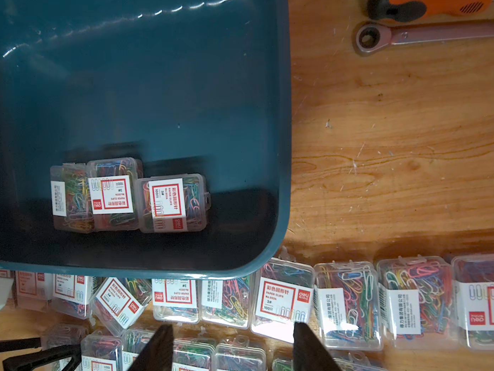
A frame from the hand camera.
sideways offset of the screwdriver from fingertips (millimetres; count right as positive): +127
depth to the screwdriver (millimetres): 183
